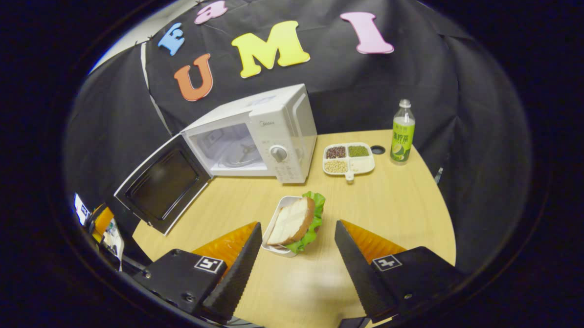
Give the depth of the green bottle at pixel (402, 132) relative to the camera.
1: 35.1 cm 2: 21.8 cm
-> 1: 35.1 cm
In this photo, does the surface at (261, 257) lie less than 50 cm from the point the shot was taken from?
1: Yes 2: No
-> 1: Yes
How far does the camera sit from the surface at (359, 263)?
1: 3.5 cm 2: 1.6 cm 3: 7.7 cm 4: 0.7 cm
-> 3: 7.7 cm
